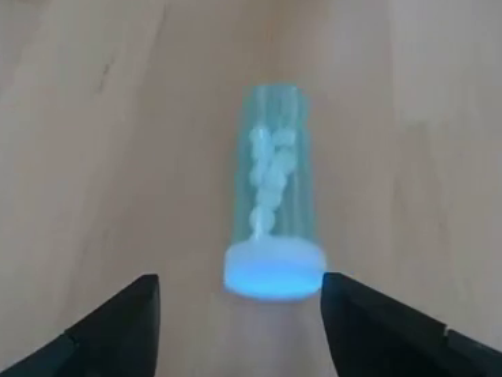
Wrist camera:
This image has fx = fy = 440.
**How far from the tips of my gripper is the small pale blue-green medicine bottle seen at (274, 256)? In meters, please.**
0.012 meters

